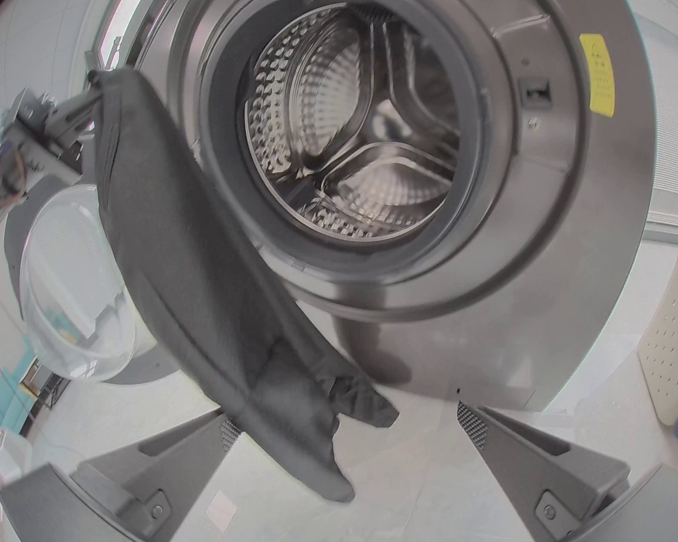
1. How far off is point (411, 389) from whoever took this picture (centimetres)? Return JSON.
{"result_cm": 38.1}
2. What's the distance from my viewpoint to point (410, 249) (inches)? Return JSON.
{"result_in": 8.5}
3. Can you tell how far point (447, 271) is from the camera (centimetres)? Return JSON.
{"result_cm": 21.1}
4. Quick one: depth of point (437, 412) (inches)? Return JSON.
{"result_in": 13.7}
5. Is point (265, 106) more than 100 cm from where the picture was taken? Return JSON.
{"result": false}
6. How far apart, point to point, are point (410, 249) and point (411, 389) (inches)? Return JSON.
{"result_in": 12.1}
